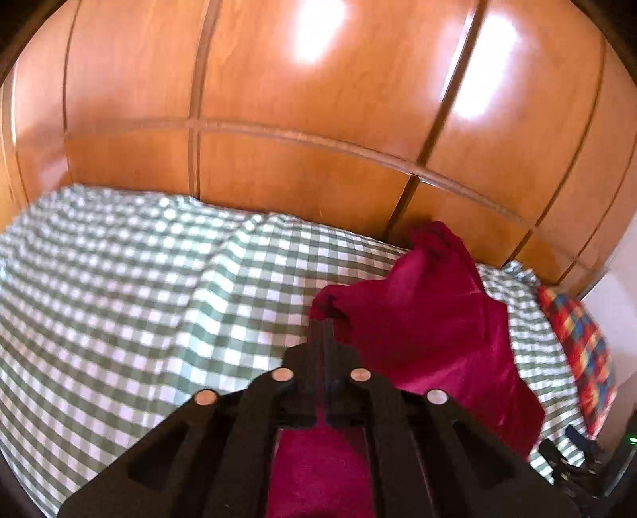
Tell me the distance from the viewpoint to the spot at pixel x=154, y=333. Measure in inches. 8.7 inches
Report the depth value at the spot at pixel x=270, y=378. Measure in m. 0.074 metres
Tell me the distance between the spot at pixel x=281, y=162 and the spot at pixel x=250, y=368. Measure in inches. 13.9 inches
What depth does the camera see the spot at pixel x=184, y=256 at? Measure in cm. 30.4 centimetres
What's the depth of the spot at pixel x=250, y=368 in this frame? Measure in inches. 8.8 inches
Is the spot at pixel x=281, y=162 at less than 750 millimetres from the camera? yep
